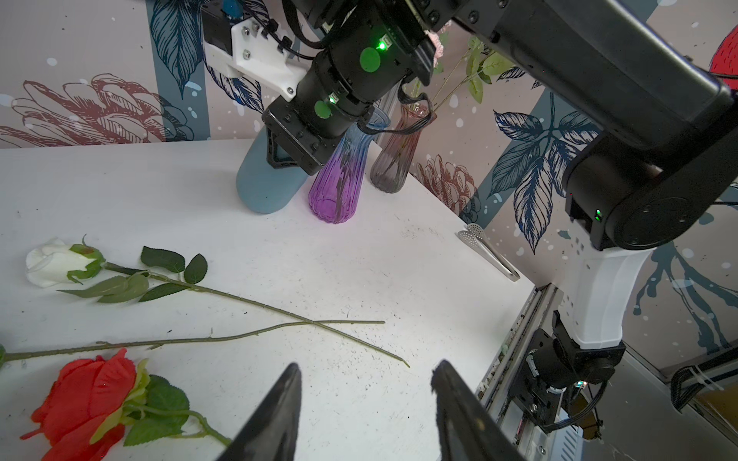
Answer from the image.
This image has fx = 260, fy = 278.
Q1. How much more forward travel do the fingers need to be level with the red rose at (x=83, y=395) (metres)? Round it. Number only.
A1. 0.08

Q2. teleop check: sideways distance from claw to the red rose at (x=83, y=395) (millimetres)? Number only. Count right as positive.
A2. -239

